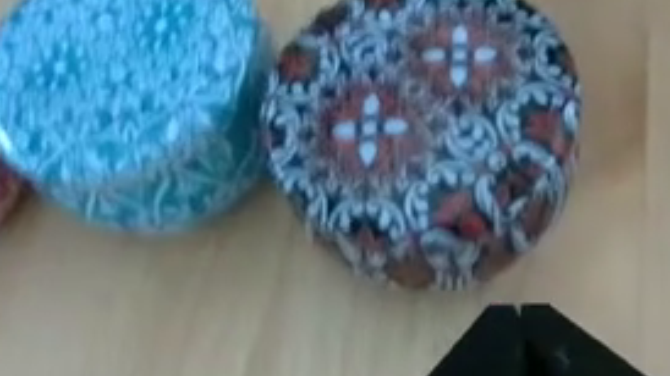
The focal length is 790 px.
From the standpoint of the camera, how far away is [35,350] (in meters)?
0.20

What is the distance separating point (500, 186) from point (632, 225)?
0.697 ft

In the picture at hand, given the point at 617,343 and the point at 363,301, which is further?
the point at 617,343

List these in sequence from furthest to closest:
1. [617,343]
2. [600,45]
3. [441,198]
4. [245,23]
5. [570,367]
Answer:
[600,45]
[617,343]
[245,23]
[441,198]
[570,367]

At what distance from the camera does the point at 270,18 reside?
225mm

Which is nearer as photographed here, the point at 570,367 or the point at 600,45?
the point at 570,367

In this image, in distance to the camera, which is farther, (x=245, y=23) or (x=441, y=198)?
(x=245, y=23)

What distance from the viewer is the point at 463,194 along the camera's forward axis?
141 millimetres

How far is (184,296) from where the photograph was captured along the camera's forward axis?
195mm

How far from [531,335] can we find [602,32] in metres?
0.32

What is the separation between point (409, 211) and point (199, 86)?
0.05m

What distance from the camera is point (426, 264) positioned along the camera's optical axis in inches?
5.86

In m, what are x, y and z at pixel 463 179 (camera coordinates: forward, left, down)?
(0.142, -0.024, -0.002)

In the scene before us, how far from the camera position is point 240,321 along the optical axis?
0.620 feet

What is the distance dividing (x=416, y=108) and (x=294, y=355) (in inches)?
2.61

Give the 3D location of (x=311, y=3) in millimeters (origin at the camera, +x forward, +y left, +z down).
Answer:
(224, 6, -51)

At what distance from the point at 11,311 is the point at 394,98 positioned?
0.374 ft

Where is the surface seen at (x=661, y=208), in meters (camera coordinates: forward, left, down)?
(0.330, -0.142, 0.009)

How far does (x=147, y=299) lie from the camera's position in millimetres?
197

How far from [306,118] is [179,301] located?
64 millimetres

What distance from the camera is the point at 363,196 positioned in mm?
145

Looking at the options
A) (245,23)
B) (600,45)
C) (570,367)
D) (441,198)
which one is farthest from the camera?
(600,45)

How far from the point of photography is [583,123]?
0.36 meters
